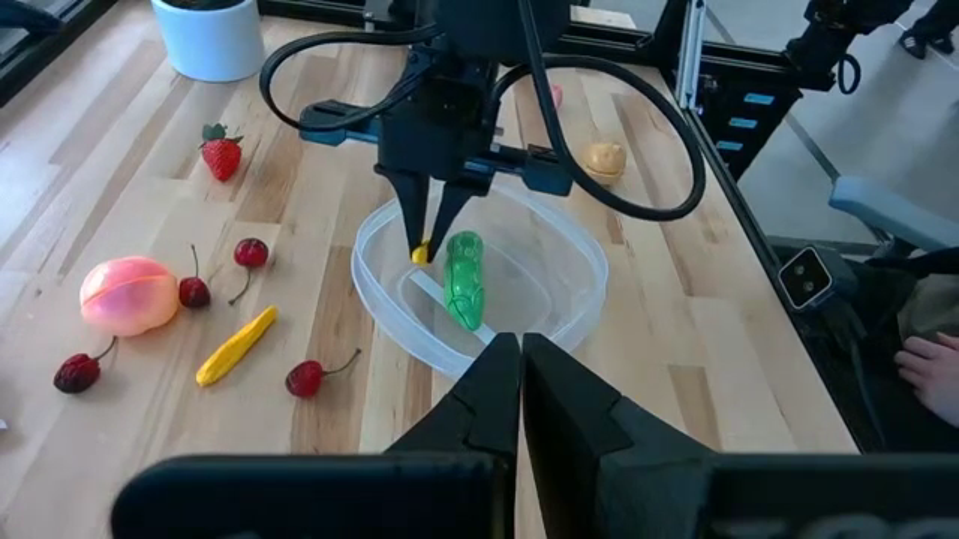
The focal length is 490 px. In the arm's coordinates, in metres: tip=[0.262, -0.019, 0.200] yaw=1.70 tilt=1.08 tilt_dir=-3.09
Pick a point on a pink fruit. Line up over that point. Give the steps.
Pink fruit: at (128, 289)
Going straight down, the gripper lands: below the picture
Offset right in the picture ≈ -0.214 m
Offset up in the picture ≈ 0.138 m
Picture right, in the arm's axes = (cos(yaw), sin(yaw)) = (cos(1.70), sin(1.70)) = (-0.129, 0.992)
Picture up, in the arm's axes = (-sin(yaw), cos(yaw)) = (-0.992, -0.129)
Move = offset right * picture right + offset up * picture up = -0.214 * (-0.129, 0.992) + 0.138 * (-0.992, -0.129) = (-0.109, -0.230) m
Goal = tip + move = (0.262, -0.019) + (-0.109, -0.230) = (0.153, -0.249) m
Distance to move = sqrt((-0.109)^2 + (-0.230)^2) = 0.255 m
Lined up before the move (within 0.02 m)? 0.255 >= 0.02, so no
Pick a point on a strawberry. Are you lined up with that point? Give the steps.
Strawberry: at (221, 154)
Going straight down, the gripper lands: below the picture
Offset right in the picture ≈ -0.216 m
Offset up in the picture ≈ 0.299 m
Picture right, in the arm's axes = (cos(yaw), sin(yaw)) = (cos(1.70), sin(1.70)) = (-0.129, 0.992)
Picture up, in the arm's axes = (-sin(yaw), cos(yaw)) = (-0.992, -0.129)
Move = offset right * picture right + offset up * picture up = -0.216 * (-0.129, 0.992) + 0.299 * (-0.992, -0.129) = (-0.269, -0.253) m
Goal = tip + move = (0.262, -0.019) + (-0.269, -0.253) = (-0.007, -0.272) m
Distance to move = sqrt((-0.269)^2 + (-0.253)^2) = 0.369 m
Lined up (within 0.02 m)? 0.369 >= 0.02, so no
